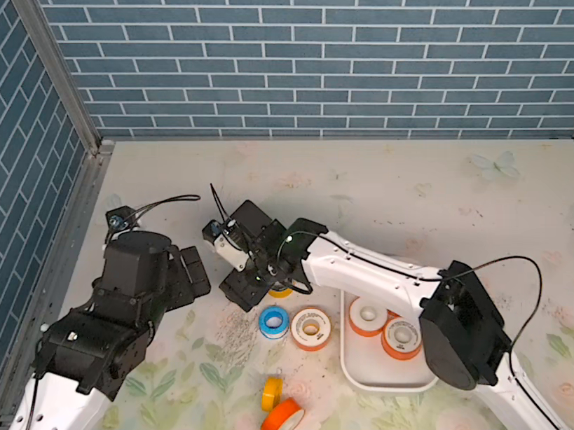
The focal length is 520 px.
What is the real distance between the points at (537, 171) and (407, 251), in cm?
40.0
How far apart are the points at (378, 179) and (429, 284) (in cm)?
59.0
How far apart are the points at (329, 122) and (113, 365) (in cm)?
84.6
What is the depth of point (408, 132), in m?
1.27
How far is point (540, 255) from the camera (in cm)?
104.5
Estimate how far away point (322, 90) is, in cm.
116.9
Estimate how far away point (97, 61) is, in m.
1.11
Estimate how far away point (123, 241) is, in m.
0.55
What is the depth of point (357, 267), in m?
0.64
